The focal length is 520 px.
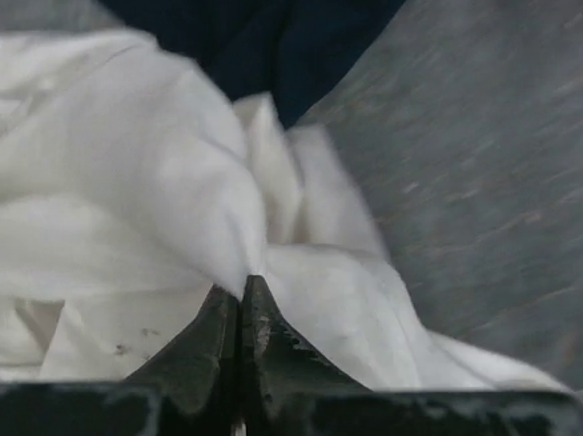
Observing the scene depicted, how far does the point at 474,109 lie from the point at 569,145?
0.345ft

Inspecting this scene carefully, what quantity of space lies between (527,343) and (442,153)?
6.97 inches

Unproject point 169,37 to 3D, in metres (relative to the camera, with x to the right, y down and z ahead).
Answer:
(-0.081, -0.120, 0.339)

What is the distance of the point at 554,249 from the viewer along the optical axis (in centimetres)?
46.5

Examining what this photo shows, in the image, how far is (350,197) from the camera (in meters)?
0.379

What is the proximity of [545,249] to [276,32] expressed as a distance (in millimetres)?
297

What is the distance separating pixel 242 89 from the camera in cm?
32.0

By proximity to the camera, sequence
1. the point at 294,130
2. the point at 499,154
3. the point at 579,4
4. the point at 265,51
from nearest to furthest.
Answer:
the point at 265,51 < the point at 294,130 < the point at 499,154 < the point at 579,4

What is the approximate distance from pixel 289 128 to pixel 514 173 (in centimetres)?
20.6

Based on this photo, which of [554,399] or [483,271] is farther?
[483,271]

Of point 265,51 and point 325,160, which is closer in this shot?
point 265,51

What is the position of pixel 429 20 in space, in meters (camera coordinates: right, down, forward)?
(0.110, -0.159, 0.426)

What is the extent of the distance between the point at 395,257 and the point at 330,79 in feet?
0.469

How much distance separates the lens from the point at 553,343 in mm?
460

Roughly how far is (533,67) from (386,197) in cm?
18.9

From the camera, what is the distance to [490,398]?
0.035 metres

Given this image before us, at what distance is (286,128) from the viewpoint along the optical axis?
1.128 feet

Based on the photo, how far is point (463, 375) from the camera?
232mm

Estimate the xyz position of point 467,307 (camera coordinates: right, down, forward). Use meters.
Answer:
(0.141, 0.072, 0.428)

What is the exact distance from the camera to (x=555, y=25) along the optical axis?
47.7 centimetres

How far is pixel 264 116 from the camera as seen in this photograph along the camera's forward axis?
27.6cm

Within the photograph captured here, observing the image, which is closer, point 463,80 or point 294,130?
point 294,130

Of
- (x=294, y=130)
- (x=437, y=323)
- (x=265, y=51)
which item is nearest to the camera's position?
(x=265, y=51)
